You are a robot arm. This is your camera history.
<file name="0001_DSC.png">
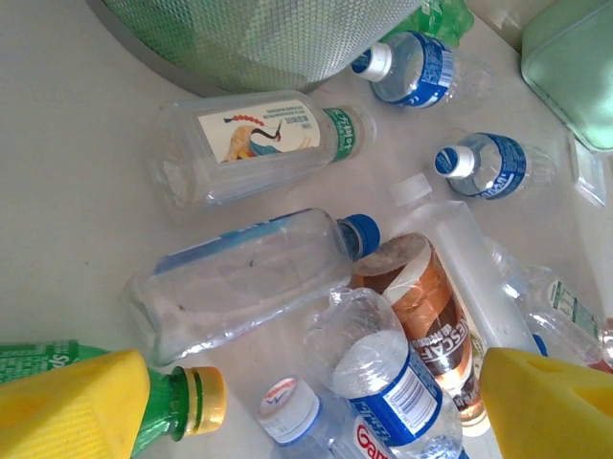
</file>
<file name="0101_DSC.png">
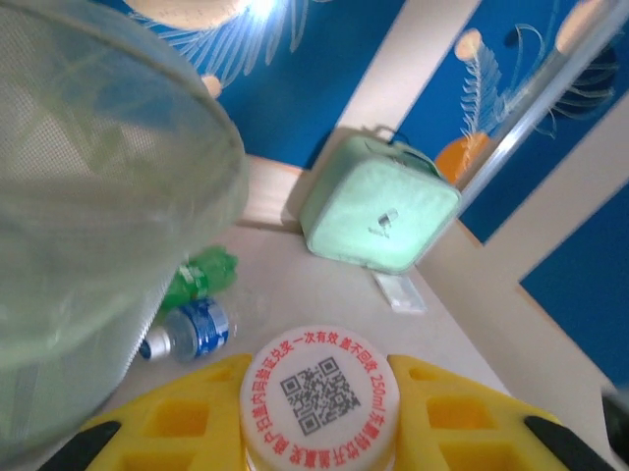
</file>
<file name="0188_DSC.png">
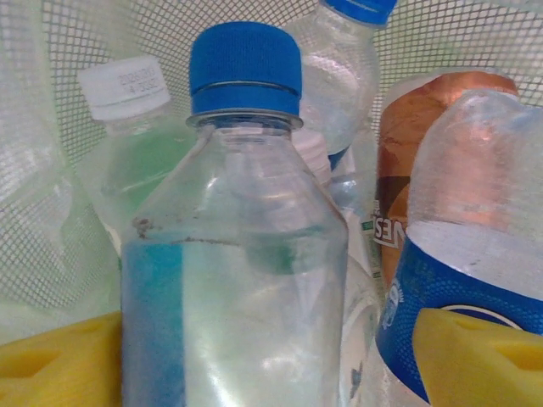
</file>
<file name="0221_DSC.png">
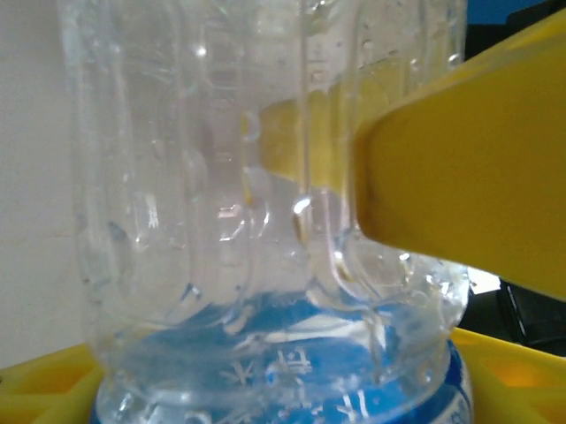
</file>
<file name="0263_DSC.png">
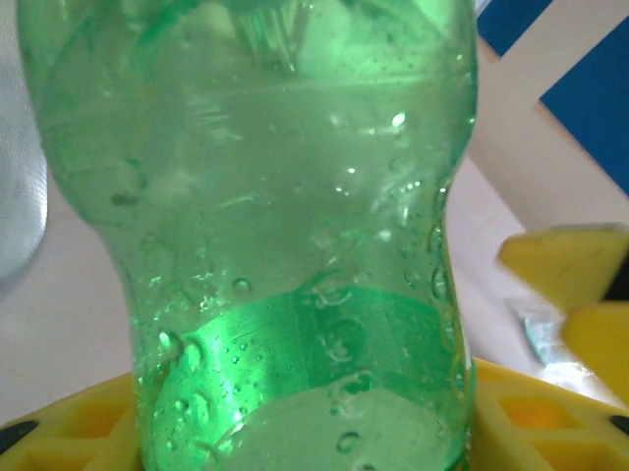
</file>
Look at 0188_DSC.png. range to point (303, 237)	7.2 centimeters
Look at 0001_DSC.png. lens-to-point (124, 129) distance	22.5 centimeters
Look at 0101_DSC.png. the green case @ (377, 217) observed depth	71.2 centimeters
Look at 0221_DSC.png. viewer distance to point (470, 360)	6.9 centimeters
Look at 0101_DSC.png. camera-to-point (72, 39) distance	31.8 centimeters
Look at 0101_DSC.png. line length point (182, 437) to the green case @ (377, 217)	67.0 centimeters
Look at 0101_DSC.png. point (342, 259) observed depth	76.5 centimeters
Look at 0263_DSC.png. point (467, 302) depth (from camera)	47.8 centimeters
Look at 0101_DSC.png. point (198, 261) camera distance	49.4 centimeters
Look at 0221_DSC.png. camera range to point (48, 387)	7.0 centimeters
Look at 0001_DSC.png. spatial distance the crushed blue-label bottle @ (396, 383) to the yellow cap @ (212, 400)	10.4 centimeters
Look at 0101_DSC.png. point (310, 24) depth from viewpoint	53.8 centimeters
